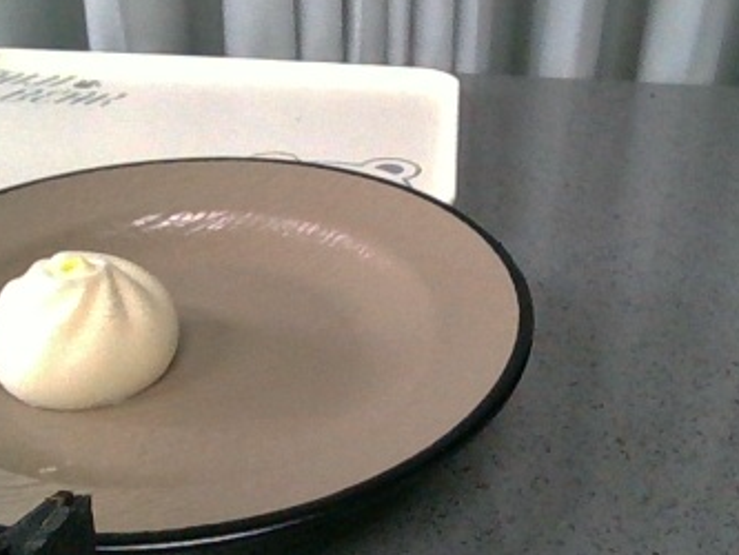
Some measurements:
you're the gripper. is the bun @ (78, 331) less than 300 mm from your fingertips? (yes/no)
yes
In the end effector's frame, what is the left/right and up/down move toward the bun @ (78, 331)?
left 90 mm; down 59 mm
